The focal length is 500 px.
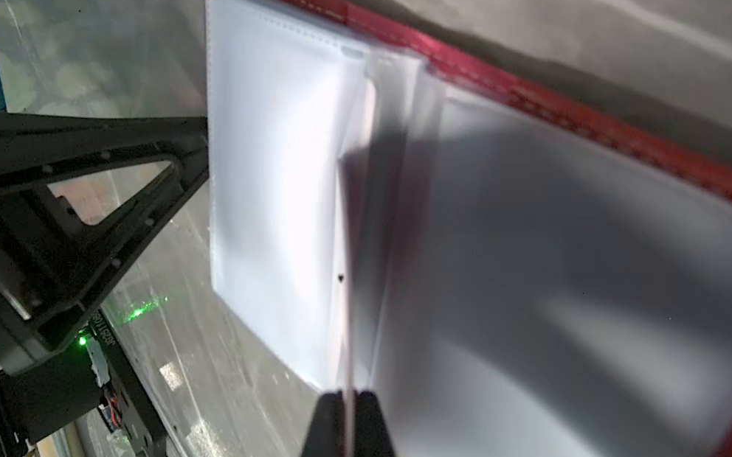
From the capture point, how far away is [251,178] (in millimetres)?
137

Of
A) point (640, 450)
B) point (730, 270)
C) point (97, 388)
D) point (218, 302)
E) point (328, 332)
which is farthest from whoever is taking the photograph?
point (97, 388)

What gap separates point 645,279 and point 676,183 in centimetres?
1.5

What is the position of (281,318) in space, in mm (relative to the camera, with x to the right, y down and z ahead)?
(-24, 23, 150)

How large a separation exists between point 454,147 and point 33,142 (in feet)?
0.39

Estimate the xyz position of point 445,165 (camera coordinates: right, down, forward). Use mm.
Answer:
(15, -12, 96)

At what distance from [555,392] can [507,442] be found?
19 millimetres

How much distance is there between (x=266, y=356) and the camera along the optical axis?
0.658 feet

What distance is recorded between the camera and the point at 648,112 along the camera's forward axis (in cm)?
7.1

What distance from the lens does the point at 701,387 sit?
8.0 cm

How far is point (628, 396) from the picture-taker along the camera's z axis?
0.09 m

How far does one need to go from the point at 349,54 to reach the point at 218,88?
5.3cm

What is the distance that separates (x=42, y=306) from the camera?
15.2cm

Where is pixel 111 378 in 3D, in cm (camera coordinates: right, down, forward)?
(-19.4, 10.4, 39.5)

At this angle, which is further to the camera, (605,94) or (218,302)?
(218,302)

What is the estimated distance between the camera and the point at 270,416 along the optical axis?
21.9 cm

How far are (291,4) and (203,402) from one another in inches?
9.03

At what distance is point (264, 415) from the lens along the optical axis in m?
0.22

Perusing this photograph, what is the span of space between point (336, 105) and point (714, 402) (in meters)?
0.08

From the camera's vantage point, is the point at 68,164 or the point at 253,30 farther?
the point at 68,164

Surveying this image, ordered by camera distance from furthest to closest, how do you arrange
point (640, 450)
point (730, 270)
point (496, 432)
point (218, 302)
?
1. point (218, 302)
2. point (496, 432)
3. point (640, 450)
4. point (730, 270)

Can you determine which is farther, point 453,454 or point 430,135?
point 453,454

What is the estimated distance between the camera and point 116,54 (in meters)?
0.21
